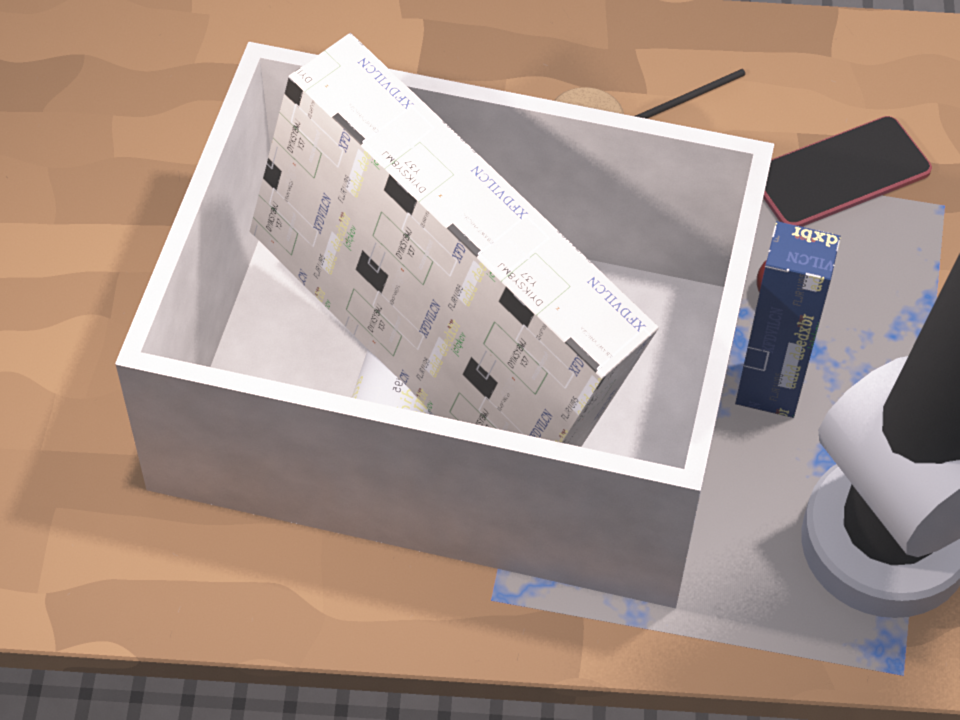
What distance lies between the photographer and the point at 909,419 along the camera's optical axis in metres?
1.317

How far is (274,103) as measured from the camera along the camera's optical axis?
5.124 ft

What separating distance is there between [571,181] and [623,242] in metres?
0.077

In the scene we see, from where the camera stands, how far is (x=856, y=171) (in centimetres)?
167.5

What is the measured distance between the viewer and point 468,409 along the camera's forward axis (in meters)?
1.440

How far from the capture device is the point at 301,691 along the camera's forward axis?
7.533 ft

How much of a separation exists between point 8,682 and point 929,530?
1283mm

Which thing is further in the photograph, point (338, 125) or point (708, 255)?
point (708, 255)

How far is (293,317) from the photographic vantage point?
159.3cm

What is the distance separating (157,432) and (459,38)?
1.680ft

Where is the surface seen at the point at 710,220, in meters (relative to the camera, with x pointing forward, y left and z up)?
(1.550, -0.176, 0.106)

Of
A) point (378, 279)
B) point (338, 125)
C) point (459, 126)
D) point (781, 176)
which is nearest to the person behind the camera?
point (338, 125)

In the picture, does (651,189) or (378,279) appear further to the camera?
(651,189)

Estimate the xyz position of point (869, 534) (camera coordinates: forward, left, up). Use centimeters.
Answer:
(142.6, -27.3, -12.2)

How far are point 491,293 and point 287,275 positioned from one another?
0.335 meters

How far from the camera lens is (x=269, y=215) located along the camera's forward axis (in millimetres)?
1478

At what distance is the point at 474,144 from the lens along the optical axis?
1544 mm

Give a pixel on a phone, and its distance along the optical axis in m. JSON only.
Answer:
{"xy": [843, 171], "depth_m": 1.675}
